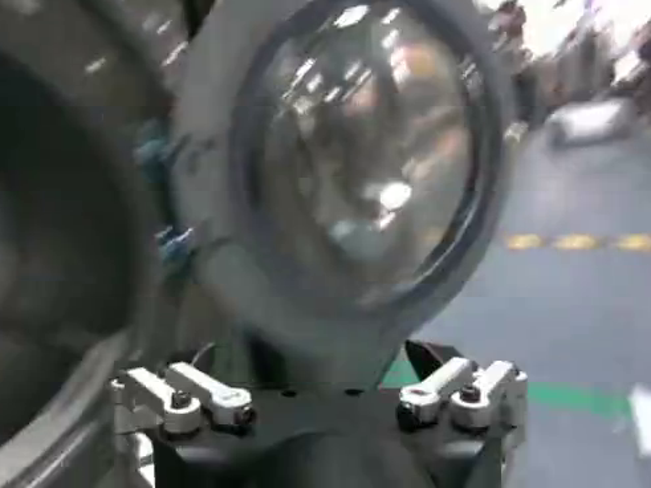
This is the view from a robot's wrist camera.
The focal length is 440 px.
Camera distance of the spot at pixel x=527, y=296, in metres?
Close to 1.416 m.

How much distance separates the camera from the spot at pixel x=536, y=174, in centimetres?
Roughly 303.7 cm.

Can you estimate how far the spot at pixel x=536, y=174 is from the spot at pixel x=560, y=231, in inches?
I'd say 48.8 in.

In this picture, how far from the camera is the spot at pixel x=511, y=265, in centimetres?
Somewhere near 166.0 cm.

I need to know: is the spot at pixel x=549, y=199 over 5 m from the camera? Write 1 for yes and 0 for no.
0

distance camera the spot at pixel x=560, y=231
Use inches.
Around 76.5 in.

